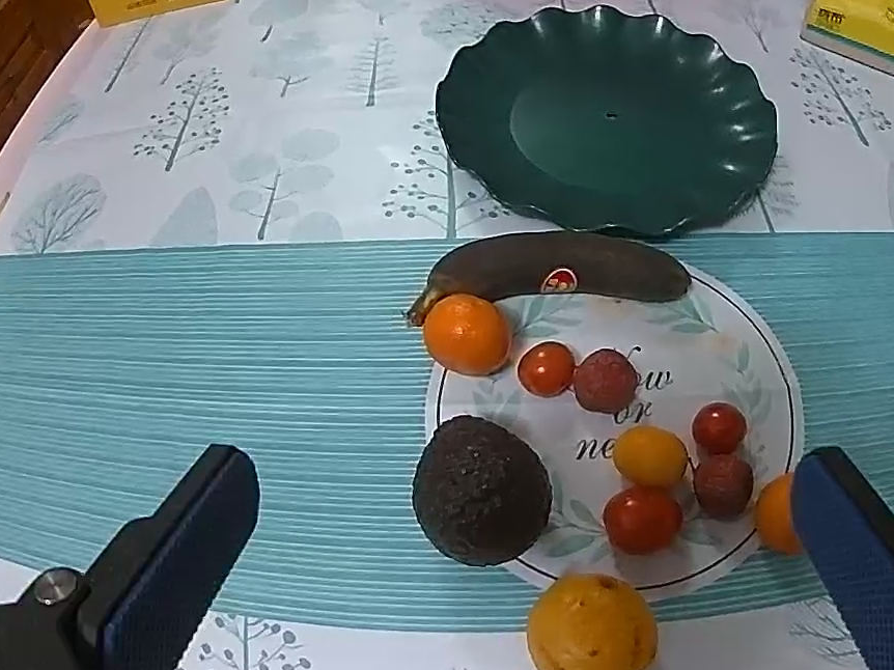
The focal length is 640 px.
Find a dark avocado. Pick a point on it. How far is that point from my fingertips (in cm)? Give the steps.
Where the fingertips would meet: pixel (516, 437), depth ≈ 13.1 cm
Dark avocado: pixel (482, 490), depth ≈ 24.7 cm
Ahead = object depth − fingertip depth = 24.7 − 13.1 = 11.6 cm
Right of the fingertips ≈ -1.4 cm
Down from the fingertips ≈ 5.3 cm
Distance = √(ahead² + right² + down²) = √(11.6² + (-1.4)² + 5.3²) = 12.8 cm
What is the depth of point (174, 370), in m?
0.34
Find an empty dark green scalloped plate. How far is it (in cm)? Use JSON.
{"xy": [605, 119], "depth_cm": 44.8}
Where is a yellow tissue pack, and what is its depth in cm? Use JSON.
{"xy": [874, 16], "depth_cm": 47.5}
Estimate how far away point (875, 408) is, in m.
0.32
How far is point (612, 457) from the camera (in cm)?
29.8
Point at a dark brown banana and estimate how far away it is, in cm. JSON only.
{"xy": [558, 270], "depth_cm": 34.9}
